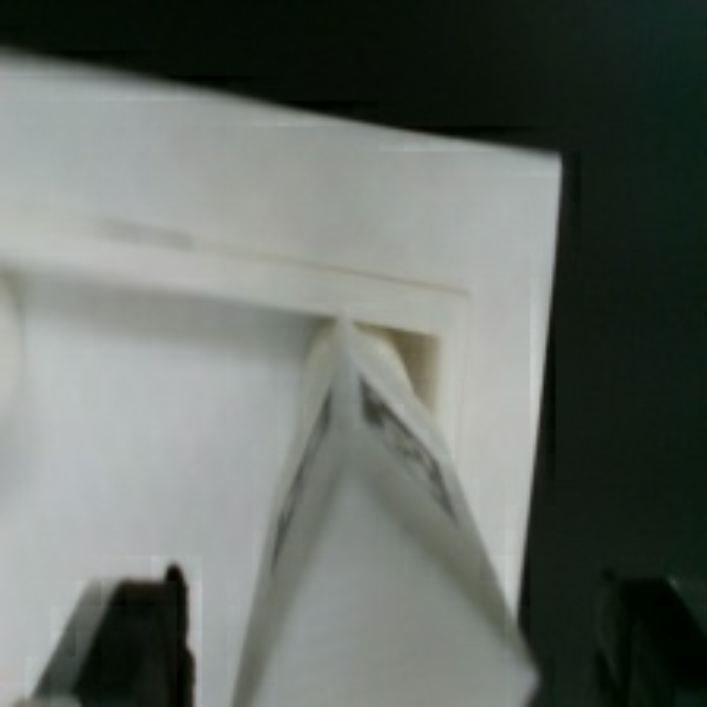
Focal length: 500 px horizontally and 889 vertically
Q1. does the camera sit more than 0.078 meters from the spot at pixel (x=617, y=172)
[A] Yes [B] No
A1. A

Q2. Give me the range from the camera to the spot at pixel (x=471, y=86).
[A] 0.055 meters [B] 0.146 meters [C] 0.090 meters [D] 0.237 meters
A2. B

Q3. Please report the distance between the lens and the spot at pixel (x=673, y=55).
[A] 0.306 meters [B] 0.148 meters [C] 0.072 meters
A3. B

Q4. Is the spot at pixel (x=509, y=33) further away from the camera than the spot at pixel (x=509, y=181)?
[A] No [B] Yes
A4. B

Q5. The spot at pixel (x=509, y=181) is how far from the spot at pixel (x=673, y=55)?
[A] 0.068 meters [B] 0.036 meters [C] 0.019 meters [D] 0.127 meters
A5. A

